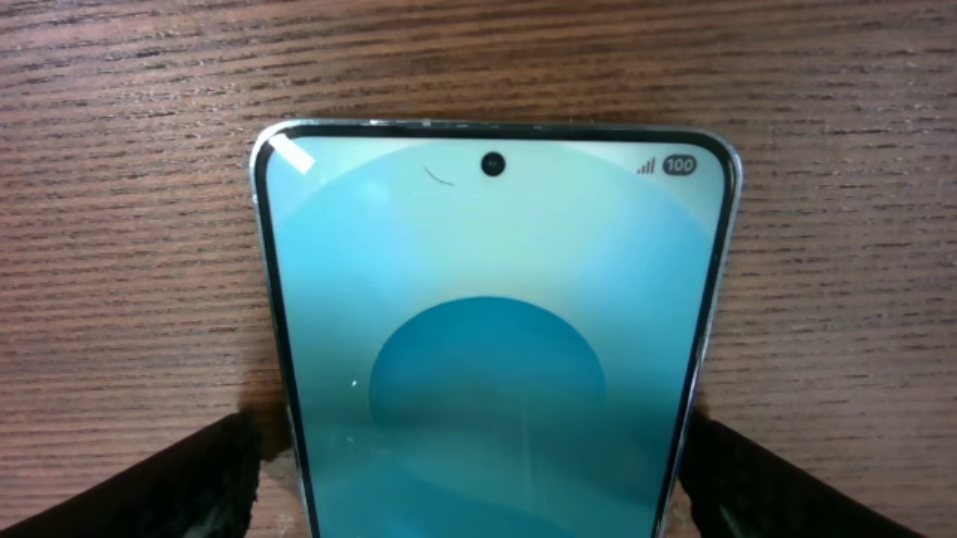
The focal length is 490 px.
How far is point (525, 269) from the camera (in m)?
0.075
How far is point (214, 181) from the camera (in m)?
0.079
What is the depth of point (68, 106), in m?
0.074
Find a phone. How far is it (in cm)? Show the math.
Pixel: (494, 253)
Edges: (275, 328), (708, 328)
Apparent size = 708 − 275 = 433 px
Actual size ≈ 7.1 cm
Distance from the camera = focal length × actual size ÷ apparent size = 490 × 7.1 ÷ 433 = 8.0 cm
